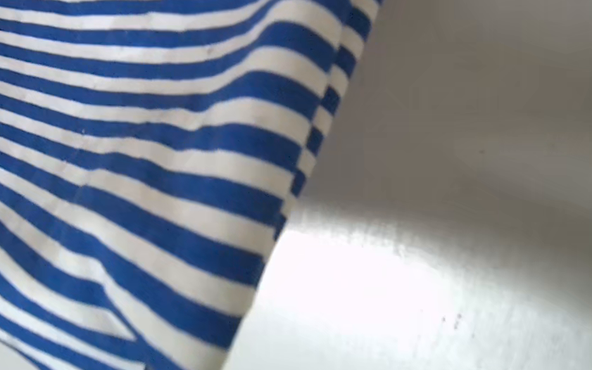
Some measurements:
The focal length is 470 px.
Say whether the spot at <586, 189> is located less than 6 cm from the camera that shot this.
No
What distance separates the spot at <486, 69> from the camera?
13.9 cm
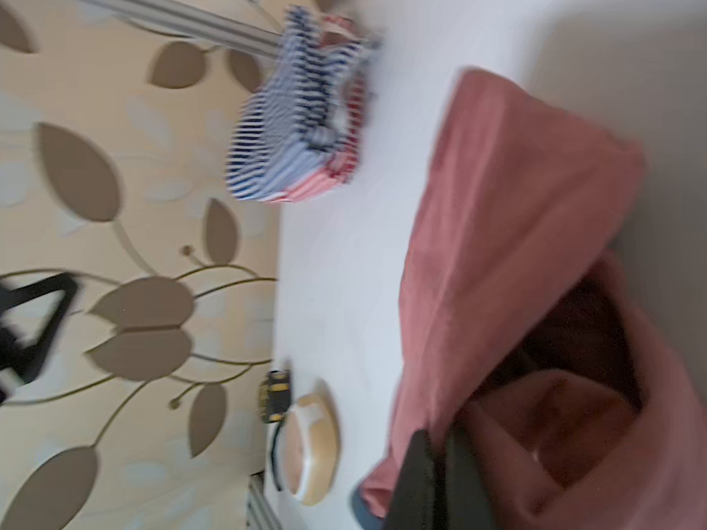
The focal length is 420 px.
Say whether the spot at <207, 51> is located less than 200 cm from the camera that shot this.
Yes
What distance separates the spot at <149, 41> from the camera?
73.0 cm
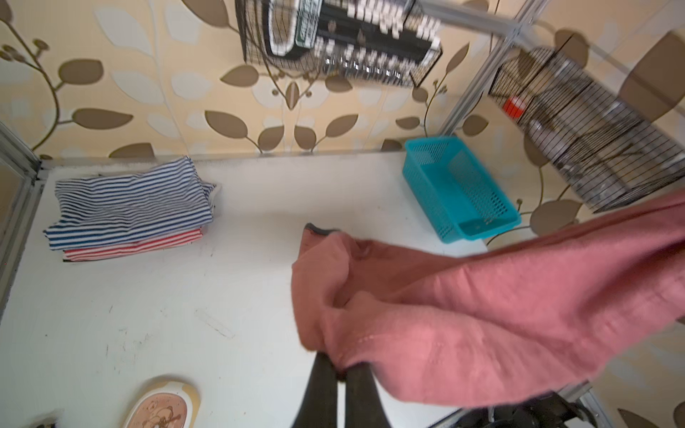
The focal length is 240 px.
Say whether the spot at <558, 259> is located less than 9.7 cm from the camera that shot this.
No
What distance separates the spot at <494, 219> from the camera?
78.1 cm
